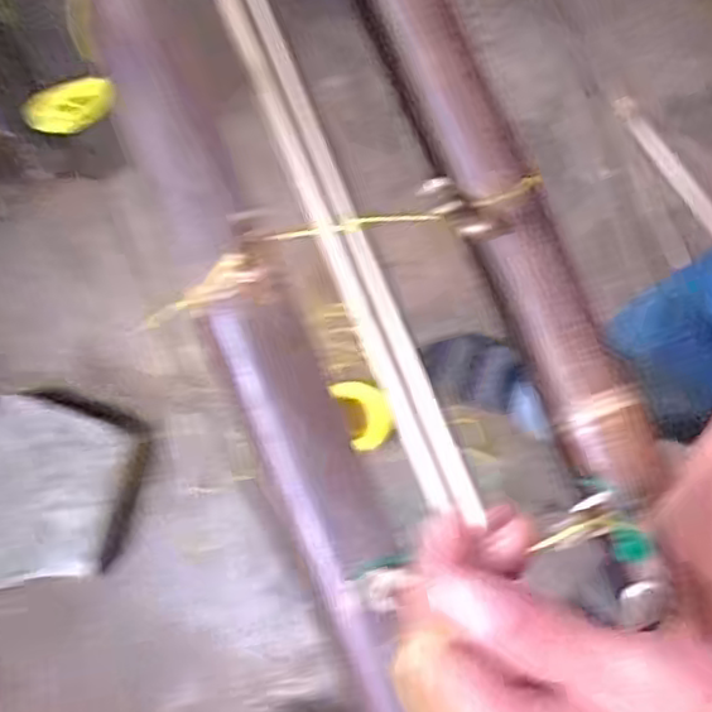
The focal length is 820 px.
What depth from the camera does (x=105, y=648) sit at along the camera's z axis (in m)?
1.185

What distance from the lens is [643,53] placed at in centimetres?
142.8

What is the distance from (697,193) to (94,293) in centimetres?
94.9

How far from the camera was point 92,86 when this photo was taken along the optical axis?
1.648ft

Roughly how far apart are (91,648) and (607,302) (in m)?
0.892

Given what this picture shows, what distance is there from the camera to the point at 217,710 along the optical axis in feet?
3.869

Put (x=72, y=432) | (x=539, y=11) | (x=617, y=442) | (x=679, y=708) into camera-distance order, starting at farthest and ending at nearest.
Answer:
1. (x=539, y=11)
2. (x=72, y=432)
3. (x=617, y=442)
4. (x=679, y=708)

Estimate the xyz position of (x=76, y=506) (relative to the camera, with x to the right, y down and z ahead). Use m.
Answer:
(-0.385, 0.207, 1.153)

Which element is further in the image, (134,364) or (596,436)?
(134,364)

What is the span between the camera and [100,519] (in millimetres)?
1158

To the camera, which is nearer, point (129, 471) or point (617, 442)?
point (617, 442)

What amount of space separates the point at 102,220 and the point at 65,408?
0.296 m

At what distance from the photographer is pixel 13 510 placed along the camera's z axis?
1155 millimetres

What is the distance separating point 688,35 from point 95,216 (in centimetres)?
106.1

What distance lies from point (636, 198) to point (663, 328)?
0.688m

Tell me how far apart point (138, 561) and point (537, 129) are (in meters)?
0.914

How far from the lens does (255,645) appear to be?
3.962 ft

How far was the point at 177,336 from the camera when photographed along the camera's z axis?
1.246 meters

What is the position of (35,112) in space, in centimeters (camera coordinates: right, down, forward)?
(-19.2, -14.6, 49.5)

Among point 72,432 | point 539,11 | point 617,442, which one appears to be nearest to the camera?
point 617,442

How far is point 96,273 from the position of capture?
4.183 ft

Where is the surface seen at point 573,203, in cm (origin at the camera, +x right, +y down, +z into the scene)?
(34.0, -23.7, 126.0)
